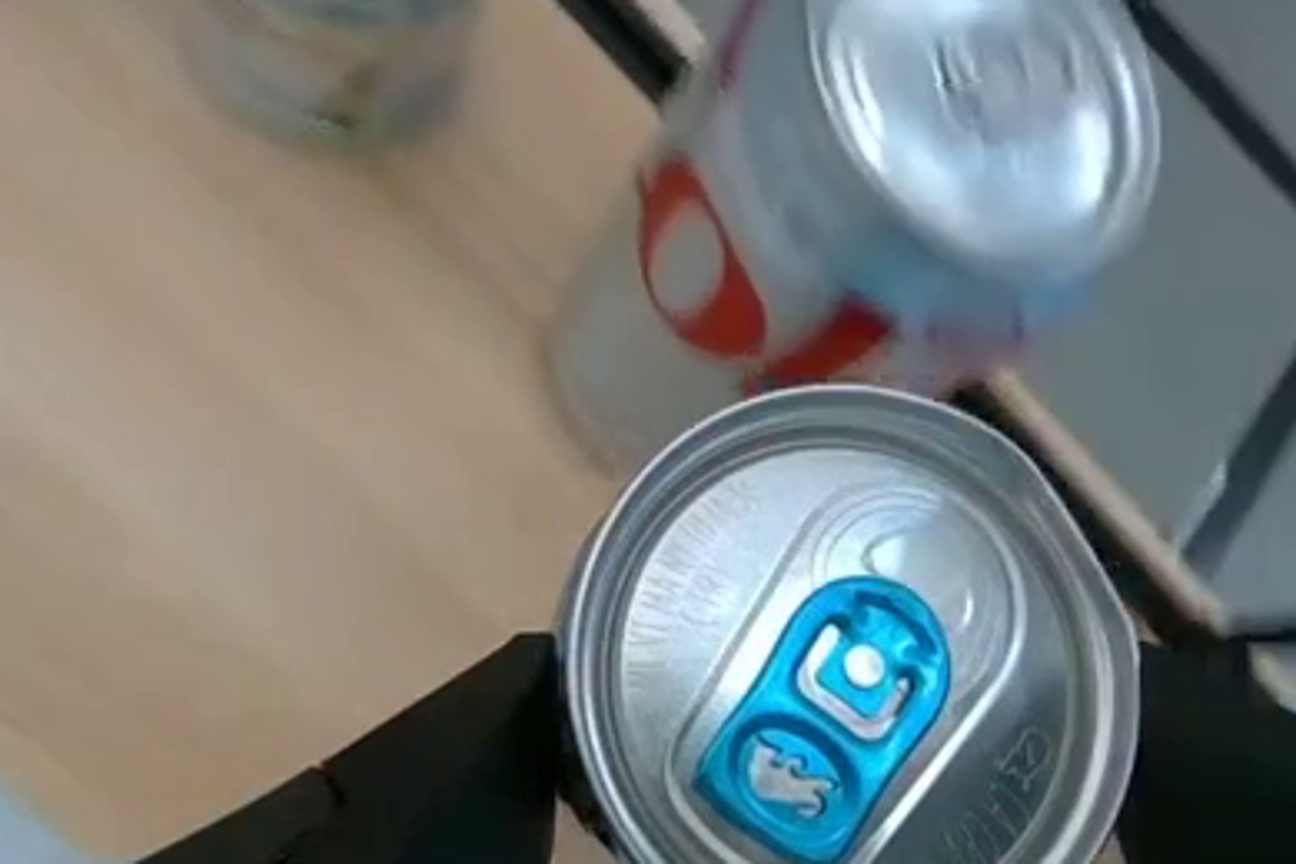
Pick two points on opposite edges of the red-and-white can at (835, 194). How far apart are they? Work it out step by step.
True span ≈ 5.9 cm
Edges: (703, 61), (1001, 360)
Apparent span = √((1001 − 703)² + (360 − 61)²) = 422 px
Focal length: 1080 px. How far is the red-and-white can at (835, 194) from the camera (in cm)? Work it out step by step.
Depth = focal length × true span / apparent span = 1080 × 5.9 / 422 = 15.1 cm
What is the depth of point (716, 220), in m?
0.150
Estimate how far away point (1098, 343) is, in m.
1.361
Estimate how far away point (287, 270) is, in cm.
22.3
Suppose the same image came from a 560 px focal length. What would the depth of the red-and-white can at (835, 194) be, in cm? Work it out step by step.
Depth = focal length × true span / apparent span = 560 × 5.9 / 422 = 7.8 cm
